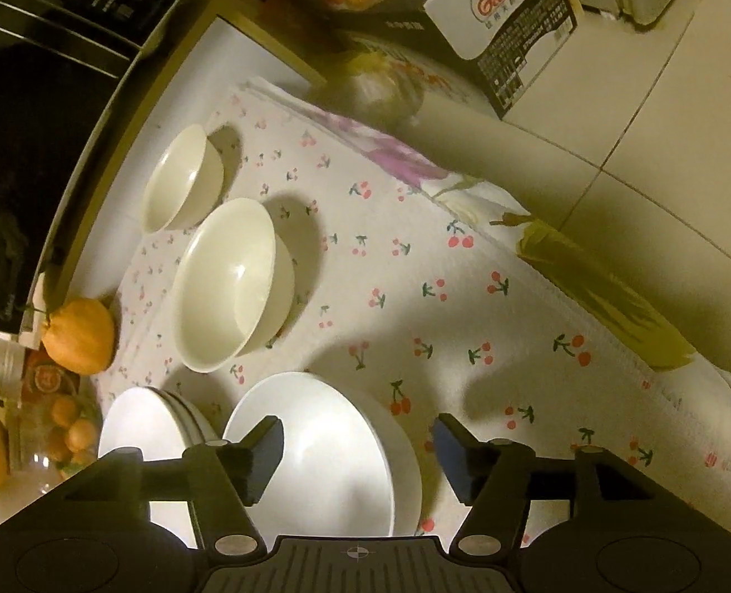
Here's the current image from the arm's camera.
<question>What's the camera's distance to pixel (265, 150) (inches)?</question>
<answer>13.0 in.</answer>
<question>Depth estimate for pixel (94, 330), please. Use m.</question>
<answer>0.406 m.</answer>
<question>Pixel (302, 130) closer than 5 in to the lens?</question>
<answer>No.</answer>
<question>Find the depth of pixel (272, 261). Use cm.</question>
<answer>22.4 cm.</answer>
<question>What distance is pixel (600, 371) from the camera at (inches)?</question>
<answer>5.9 in.</answer>
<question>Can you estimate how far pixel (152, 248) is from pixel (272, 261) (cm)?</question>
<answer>28.3 cm.</answer>
